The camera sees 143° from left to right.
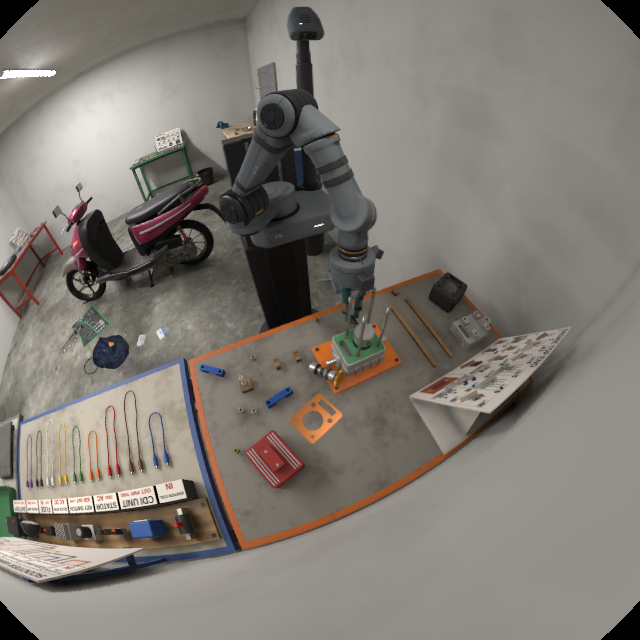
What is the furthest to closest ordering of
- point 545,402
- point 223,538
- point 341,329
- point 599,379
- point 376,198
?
point 376,198 → point 341,329 → point 223,538 → point 545,402 → point 599,379

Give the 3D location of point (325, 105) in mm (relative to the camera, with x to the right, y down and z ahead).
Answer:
(42, -1629, 1472)

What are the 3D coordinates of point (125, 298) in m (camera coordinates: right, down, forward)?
(-1.957, -0.216, 2.060)

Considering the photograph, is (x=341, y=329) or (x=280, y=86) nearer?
(x=341, y=329)

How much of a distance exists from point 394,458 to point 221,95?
15.648ft

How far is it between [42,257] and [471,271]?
6366mm

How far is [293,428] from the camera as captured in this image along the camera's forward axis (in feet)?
2.024

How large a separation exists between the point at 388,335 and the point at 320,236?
60.23 inches

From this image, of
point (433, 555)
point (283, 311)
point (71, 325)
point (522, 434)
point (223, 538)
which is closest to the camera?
point (433, 555)

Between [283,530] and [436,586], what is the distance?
0.533m

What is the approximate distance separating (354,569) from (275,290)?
1.128m

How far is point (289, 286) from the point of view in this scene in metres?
1.213

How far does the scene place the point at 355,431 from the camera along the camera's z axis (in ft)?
1.992

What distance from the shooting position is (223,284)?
2084 millimetres

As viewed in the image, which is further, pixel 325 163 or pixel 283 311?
pixel 283 311

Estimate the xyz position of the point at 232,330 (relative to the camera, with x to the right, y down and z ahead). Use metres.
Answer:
(-0.636, 0.076, 1.791)

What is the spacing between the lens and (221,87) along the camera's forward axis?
2.616m

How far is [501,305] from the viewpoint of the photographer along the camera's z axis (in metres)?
0.896

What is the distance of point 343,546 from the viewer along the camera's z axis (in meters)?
0.247

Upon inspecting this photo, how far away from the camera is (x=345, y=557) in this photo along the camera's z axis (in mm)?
200

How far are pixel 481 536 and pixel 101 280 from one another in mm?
2856

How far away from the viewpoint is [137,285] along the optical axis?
2.161 metres

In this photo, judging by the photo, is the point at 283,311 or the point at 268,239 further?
the point at 283,311
